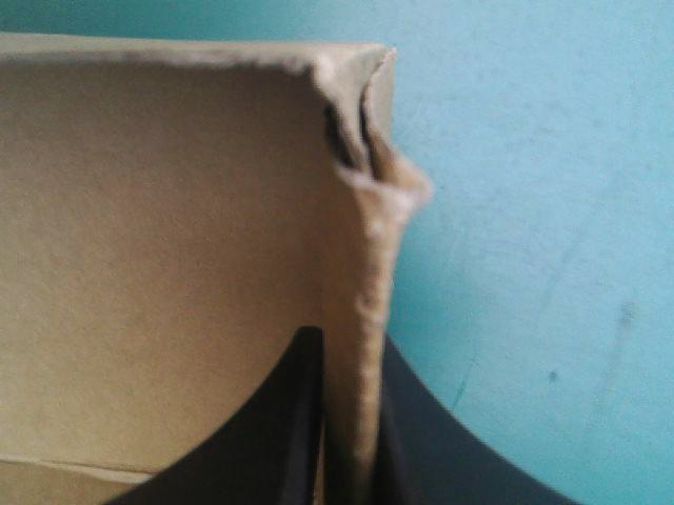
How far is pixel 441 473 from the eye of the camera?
6.6cm

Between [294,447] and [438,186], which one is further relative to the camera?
[438,186]

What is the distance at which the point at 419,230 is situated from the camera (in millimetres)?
218

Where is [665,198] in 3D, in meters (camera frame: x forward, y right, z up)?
(0.211, 0.132, 0.012)

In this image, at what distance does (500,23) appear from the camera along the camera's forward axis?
216 millimetres

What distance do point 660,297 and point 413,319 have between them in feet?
0.32

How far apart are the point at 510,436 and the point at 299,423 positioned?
0.547 ft

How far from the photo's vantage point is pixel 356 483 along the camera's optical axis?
0.09m

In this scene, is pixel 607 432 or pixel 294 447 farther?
pixel 607 432

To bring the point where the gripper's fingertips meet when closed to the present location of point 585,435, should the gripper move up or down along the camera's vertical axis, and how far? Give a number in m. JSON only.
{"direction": "down", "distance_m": 0.052}

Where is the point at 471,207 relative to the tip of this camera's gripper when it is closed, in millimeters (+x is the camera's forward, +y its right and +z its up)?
(95, 55, 41)

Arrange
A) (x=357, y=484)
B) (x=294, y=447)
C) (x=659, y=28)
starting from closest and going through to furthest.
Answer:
(x=294, y=447)
(x=357, y=484)
(x=659, y=28)

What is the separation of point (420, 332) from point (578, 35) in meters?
0.14

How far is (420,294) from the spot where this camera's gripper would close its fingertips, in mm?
102

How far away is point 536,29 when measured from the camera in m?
0.21

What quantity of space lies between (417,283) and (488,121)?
7.3 cm

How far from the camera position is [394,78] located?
219 millimetres

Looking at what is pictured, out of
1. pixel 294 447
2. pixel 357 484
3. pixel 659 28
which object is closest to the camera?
pixel 294 447

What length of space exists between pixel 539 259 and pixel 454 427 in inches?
5.97

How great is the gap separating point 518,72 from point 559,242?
72 millimetres

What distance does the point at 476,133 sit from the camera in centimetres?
21.7

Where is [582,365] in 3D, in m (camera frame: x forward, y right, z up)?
(0.214, 0.100, -0.056)

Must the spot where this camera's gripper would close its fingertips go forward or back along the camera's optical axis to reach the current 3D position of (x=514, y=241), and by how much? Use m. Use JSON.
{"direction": "forward", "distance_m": 0.093}

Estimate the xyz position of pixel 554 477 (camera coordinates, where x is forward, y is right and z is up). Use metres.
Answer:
(0.215, 0.089, -0.102)

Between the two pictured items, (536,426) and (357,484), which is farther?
(536,426)

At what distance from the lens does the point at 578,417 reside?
21.4 cm

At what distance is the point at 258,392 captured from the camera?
89 mm
